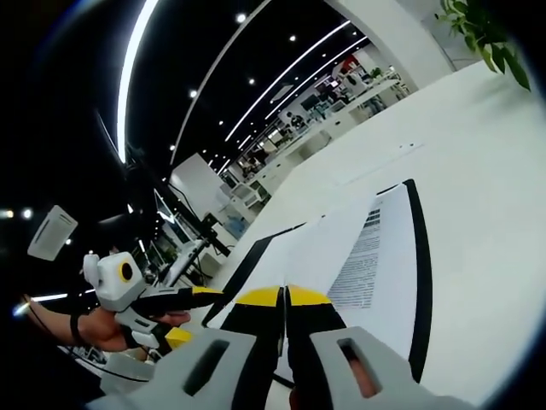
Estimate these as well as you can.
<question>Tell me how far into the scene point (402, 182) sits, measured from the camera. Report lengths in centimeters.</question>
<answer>Maybe 26.0 centimetres.</answer>
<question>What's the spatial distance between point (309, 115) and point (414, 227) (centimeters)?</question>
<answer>It's about 565.5 centimetres.</answer>
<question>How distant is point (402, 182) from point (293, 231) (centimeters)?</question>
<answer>Around 26.8 centimetres, point to point.</answer>
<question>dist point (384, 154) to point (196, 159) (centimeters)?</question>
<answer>That's roughly 523.1 centimetres.</answer>
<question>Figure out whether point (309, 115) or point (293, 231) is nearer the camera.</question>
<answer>Point (293, 231), I think.</answer>
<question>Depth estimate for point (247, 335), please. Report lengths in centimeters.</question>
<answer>I'd say 5.5 centimetres.</answer>
